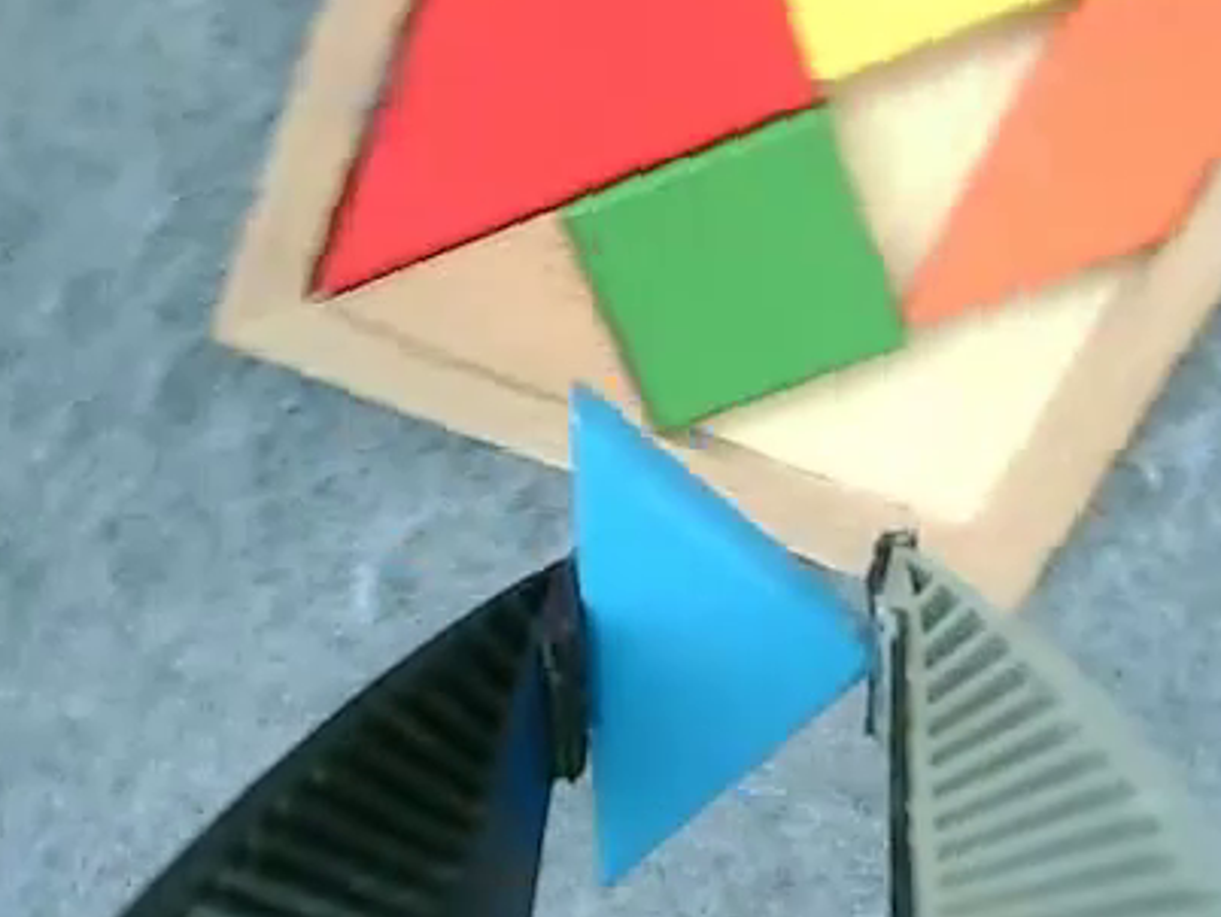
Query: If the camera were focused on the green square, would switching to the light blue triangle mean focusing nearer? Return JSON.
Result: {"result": "yes"}
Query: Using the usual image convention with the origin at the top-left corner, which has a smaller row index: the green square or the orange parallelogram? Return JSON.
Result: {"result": "the orange parallelogram"}
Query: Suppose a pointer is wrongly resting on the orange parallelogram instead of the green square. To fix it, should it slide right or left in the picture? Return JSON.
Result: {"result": "left"}
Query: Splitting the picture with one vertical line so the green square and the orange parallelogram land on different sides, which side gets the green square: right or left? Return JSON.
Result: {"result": "left"}
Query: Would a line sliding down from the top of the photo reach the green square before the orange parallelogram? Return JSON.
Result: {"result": "no"}
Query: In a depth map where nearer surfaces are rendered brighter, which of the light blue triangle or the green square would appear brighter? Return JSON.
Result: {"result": "the light blue triangle"}
